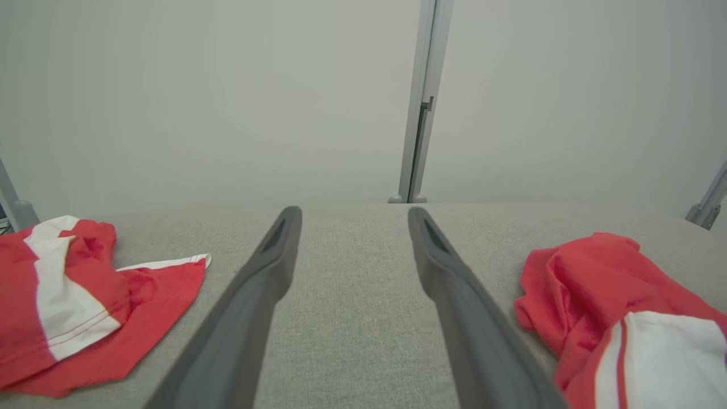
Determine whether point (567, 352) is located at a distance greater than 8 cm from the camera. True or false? true
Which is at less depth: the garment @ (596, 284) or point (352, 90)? The garment @ (596, 284) sits closer.
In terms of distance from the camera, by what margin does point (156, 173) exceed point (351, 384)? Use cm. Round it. 47 cm behind.
